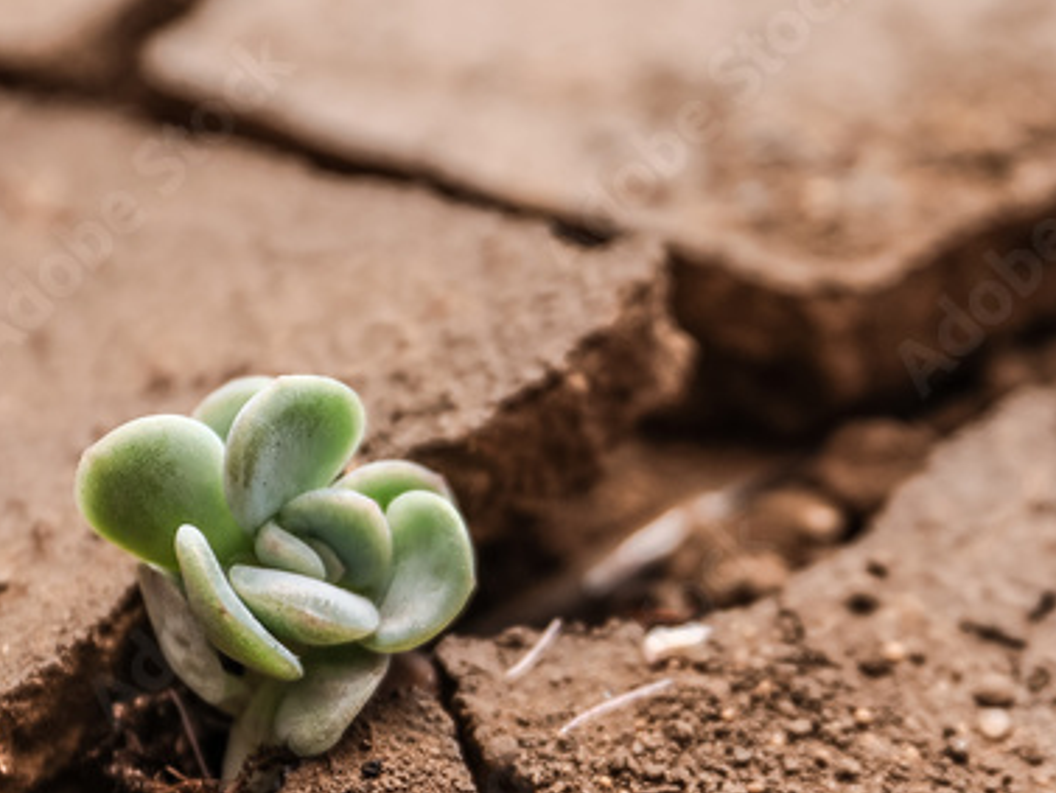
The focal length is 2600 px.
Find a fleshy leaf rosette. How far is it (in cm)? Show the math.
Pixel: (278, 556)
Edge pixels: (152, 418), (387, 671)
Apparent span = √((387 − 152)² + (671 − 418)²) = 345 px
Physical span ≈ 2.5 cm
Distance from the camera = focal length × physical span / apparent span = 2600 × 2.5 / 345 = 18.8 cm
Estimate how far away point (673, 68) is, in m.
0.246
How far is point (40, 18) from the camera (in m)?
0.248
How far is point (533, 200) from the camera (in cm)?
22.9
